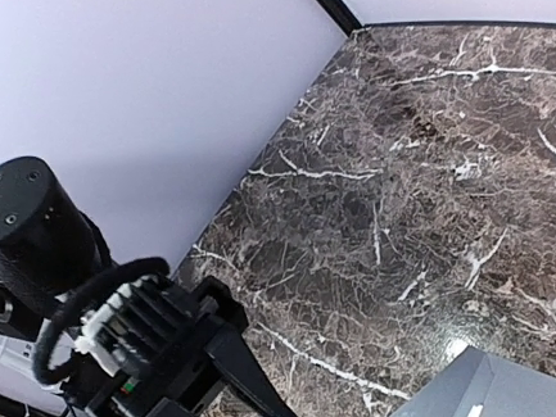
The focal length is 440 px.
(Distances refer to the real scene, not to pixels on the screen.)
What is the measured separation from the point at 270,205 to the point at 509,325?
40.6 centimetres

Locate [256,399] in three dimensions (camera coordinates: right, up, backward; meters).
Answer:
(-0.010, -0.092, -0.199)

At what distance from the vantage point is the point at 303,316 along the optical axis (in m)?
0.50

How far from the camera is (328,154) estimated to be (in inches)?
24.96

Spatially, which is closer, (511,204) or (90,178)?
(511,204)

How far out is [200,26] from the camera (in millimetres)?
711

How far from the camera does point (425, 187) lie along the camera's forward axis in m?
0.48

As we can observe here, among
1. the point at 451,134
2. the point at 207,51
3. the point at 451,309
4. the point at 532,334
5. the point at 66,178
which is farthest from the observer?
the point at 207,51

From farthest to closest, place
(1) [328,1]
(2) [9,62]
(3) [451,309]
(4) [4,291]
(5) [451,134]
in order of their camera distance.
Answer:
1. (1) [328,1]
2. (2) [9,62]
3. (5) [451,134]
4. (3) [451,309]
5. (4) [4,291]

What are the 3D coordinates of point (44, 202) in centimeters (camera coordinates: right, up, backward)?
(-11.1, 0.4, -19.0)

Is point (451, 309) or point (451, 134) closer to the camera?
point (451, 309)

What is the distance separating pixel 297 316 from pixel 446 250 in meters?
0.19

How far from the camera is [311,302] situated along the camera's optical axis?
0.50m

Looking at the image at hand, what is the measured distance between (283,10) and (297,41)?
0.219 feet

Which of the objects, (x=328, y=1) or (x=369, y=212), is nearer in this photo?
(x=369, y=212)

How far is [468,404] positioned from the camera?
0.31 metres

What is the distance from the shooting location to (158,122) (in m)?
0.72

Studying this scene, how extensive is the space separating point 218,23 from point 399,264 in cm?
52.8

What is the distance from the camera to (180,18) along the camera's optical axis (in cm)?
68.9

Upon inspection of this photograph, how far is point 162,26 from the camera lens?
2.225 ft

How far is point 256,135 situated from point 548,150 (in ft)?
1.76

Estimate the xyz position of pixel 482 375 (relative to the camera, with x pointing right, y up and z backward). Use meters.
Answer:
(0.171, -0.136, -0.321)

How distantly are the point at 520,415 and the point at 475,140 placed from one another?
301 millimetres
